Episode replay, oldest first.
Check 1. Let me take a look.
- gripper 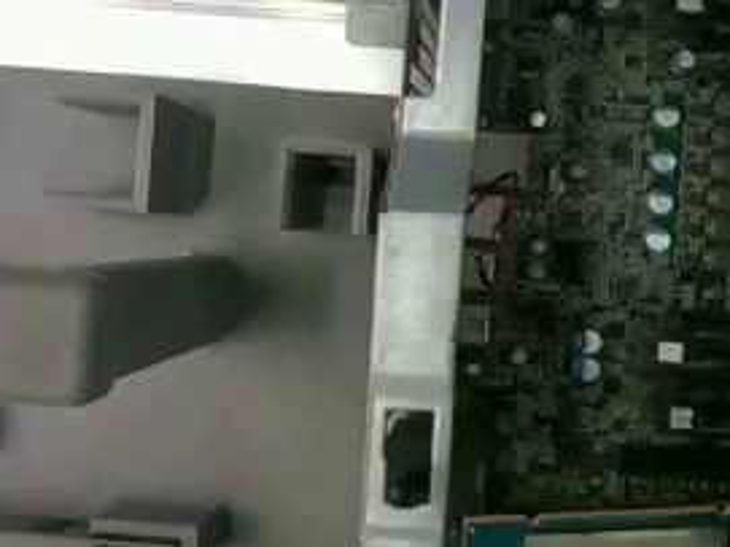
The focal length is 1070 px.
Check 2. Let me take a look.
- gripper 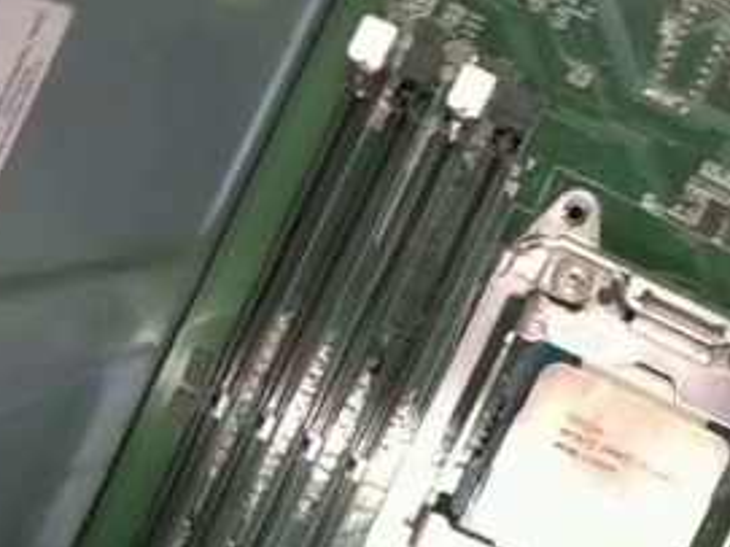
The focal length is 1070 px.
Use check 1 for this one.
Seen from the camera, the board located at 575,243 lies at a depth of 36 cm.
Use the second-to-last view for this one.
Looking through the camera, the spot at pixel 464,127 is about 23 cm away.
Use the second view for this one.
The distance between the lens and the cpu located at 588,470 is 22 cm.
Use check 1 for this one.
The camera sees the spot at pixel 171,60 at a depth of 39 cm.
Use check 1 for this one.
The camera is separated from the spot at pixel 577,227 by 36 cm.
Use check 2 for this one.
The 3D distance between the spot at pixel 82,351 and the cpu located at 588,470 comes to 10 cm.
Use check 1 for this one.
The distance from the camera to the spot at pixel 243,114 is 38 cm.
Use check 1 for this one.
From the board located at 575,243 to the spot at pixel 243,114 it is 12 cm.
